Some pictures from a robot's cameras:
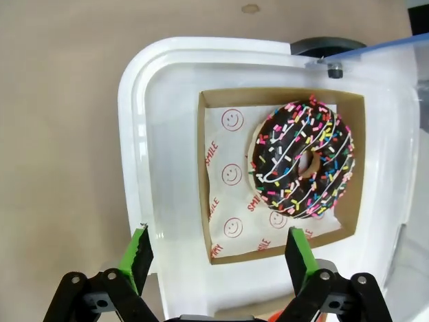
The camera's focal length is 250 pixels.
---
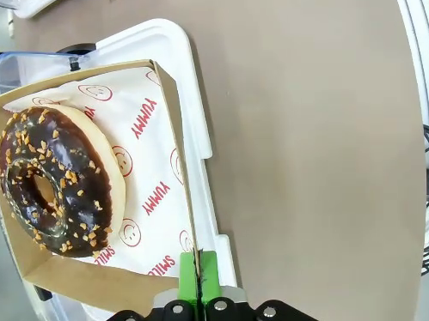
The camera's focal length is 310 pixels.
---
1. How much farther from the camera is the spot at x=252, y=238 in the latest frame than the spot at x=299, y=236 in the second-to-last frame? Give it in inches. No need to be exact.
11
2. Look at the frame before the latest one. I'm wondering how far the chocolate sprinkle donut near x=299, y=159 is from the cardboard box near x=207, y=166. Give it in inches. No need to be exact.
3
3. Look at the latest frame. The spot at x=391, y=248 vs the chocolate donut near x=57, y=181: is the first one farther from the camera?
Yes.
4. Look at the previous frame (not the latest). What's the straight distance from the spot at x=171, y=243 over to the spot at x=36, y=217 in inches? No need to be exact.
5
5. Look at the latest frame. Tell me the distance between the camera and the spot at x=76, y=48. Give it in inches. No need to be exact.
14
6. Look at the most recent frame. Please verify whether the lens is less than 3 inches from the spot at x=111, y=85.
No.
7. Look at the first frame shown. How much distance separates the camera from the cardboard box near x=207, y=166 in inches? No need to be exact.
8
